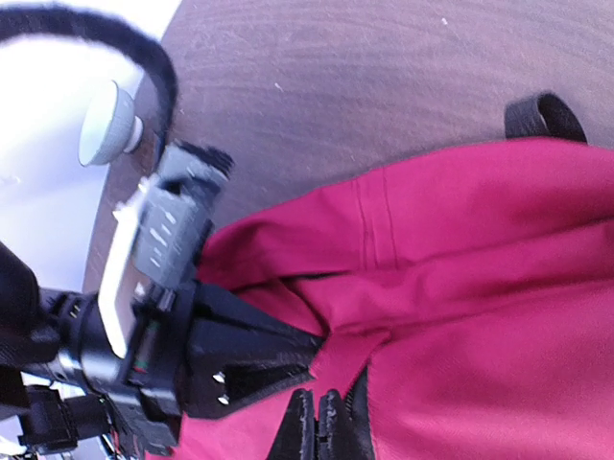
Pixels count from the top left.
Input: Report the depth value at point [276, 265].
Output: 19.3 cm.
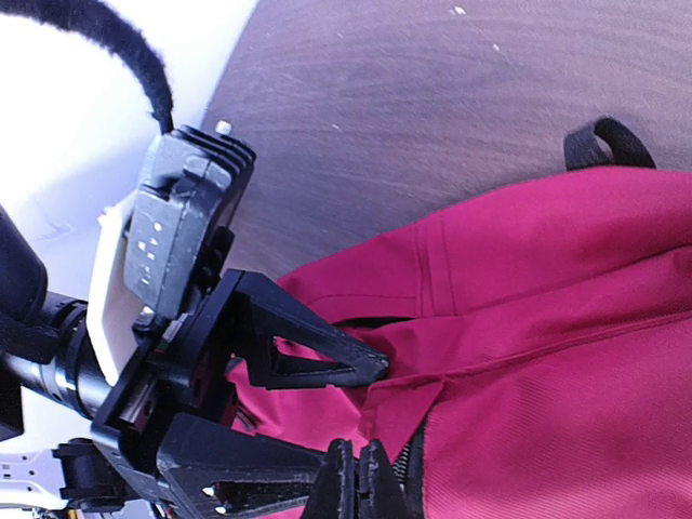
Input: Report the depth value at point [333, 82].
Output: 30.6 cm.
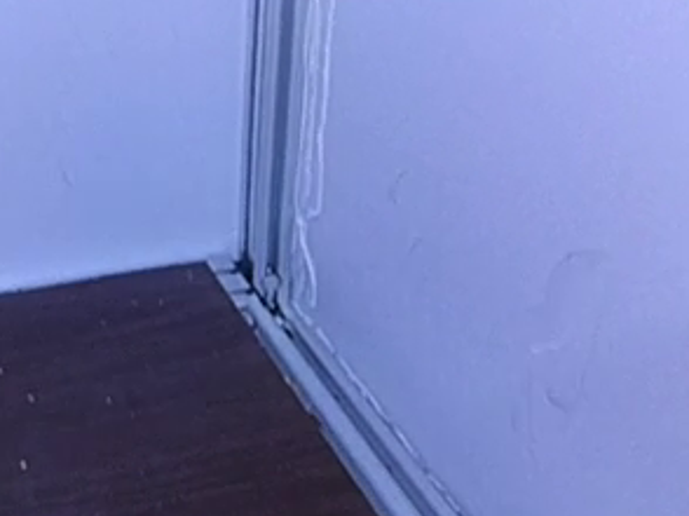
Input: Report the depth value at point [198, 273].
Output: 51.0 cm.
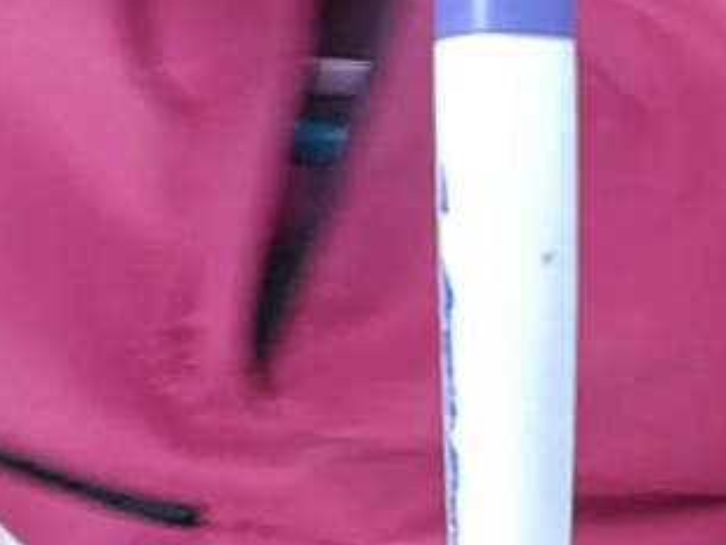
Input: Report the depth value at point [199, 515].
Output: 22.6 cm.
